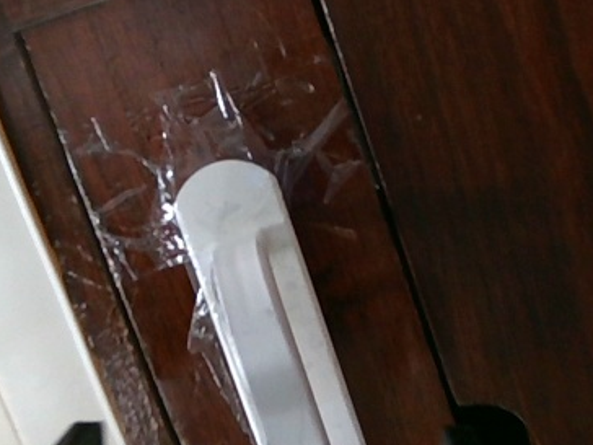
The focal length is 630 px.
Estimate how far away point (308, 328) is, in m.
0.166
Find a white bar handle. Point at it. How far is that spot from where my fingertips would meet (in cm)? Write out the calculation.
Where the fingertips would meet: at (265, 407), depth: about 16.3 cm
White bar handle: at (284, 357), depth: about 16.0 cm
Forward = object depth - fingertip depth = 16.0 - 16.3 = -0.3 cm
Right of the fingertips: about 0.5 cm
Down from the fingertips: about -1.4 cm
Straight-line distance = sqrt(forward^2 + right^2 + down^2) = sqrt((-0.3)^2 + 0.5^2 + (-1.4)^2) = 1.5 cm
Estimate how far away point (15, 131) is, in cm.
17.6
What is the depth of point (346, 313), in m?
0.189
